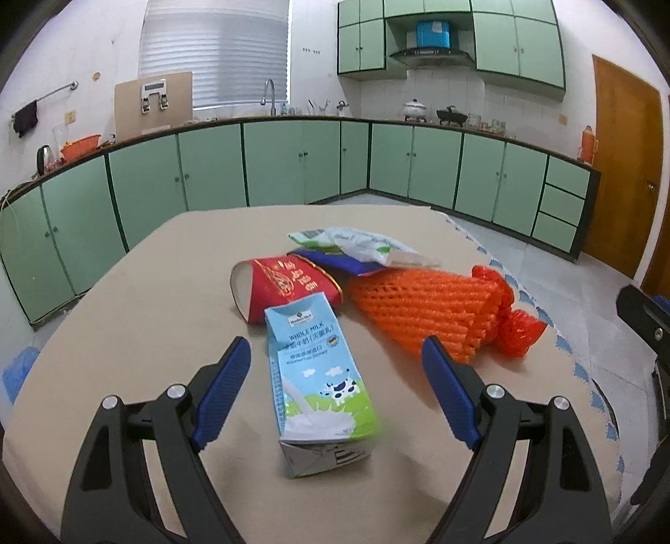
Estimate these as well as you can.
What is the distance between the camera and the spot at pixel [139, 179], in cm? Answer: 102.9
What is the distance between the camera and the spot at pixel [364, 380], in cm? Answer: 16.6
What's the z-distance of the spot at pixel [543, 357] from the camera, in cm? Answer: 16.4
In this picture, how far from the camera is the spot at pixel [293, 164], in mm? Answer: 1789
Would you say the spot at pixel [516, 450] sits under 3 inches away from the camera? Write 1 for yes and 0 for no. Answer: 0
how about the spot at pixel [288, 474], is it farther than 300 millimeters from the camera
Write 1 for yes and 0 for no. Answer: 0
